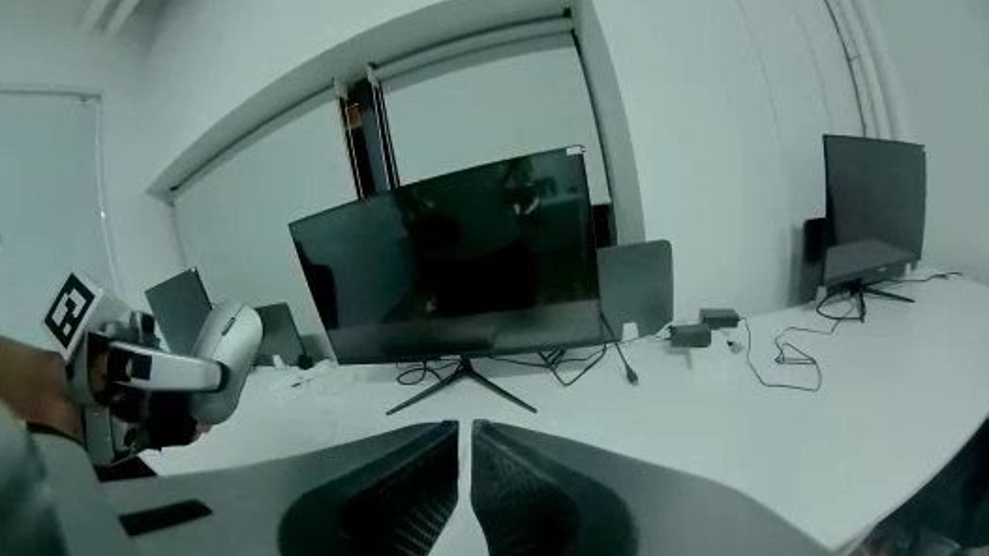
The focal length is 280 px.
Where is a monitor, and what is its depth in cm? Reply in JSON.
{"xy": [470, 263], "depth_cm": 51.1}
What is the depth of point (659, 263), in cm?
59.6
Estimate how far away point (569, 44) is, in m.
0.722
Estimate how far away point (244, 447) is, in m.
0.522
